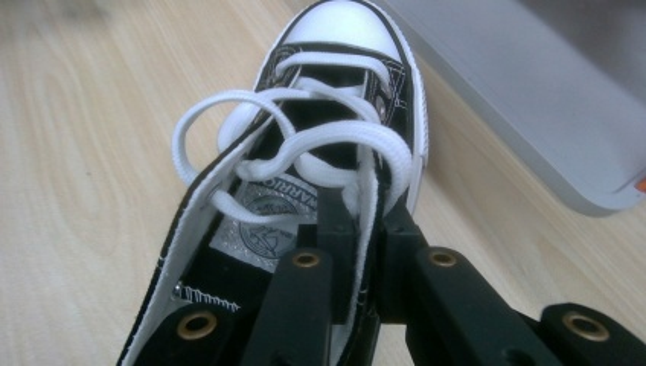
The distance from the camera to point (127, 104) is 199 millimetres.
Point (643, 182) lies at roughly 179 millimetres from the camera.
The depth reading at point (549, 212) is 184 millimetres.
